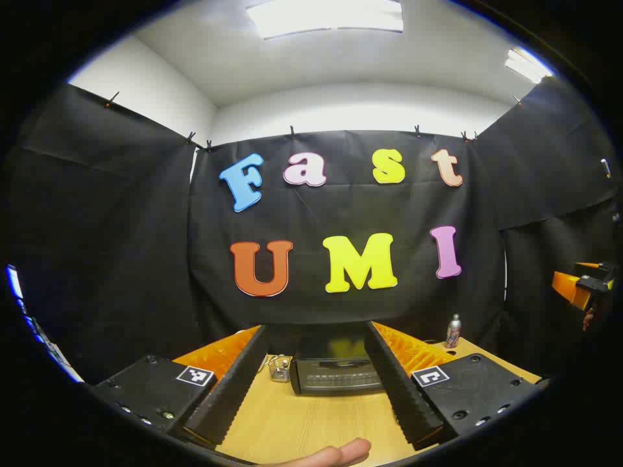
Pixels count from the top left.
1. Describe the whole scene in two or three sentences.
A fisheye view shows a two-jawed gripper with orange parts and square markers, pointing over a light wooden table towards a dark boxy appliance. Behind it, black curtains carry large colourful letters, and a bottle stands on the table to the right. Ceiling lights shine above, and part of a hand shows at the bottom edge.
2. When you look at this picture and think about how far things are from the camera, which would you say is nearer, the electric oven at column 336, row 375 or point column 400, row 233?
The electric oven at column 336, row 375
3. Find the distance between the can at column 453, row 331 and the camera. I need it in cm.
Approximately 57.0 cm
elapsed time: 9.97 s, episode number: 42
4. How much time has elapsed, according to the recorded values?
The elapsed time is 9.97 s.
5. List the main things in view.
Gripper, colourful letters, black curtains, dark boxy appliance, bottle, wooden table, ceiling lights, part of a hand
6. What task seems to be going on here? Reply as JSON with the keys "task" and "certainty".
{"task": "a gripper facing a dark boxy appliance on a table, perhaps about to interact with it", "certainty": "low"}
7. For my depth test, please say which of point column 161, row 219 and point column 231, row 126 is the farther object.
Point column 231, row 126
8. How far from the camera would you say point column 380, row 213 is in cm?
Approximately 92.9 cm
